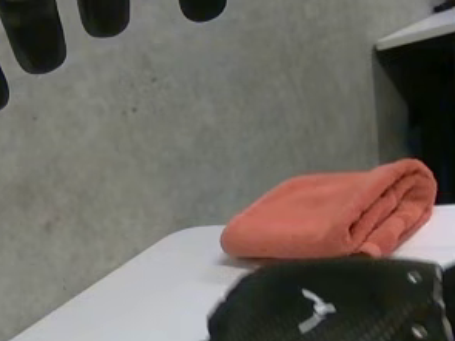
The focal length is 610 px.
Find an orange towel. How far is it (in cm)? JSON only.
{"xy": [332, 213], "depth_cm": 64.5}
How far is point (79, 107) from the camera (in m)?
0.88
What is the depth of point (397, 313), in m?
0.25
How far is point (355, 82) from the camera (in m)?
1.60
